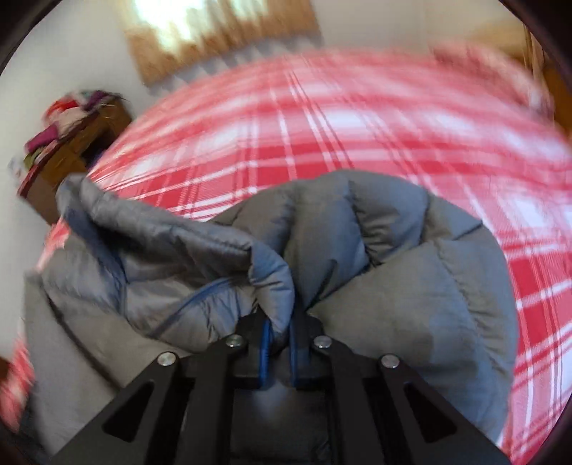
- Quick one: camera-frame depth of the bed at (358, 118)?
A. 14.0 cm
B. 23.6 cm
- B.
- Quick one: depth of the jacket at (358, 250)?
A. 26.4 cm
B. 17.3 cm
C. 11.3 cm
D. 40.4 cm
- C.
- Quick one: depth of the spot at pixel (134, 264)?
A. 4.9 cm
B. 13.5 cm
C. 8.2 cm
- B.
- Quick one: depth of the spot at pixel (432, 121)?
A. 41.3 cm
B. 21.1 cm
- B.
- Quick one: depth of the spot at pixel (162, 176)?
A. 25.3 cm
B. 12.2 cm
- A.
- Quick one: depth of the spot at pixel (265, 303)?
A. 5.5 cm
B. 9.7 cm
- B.
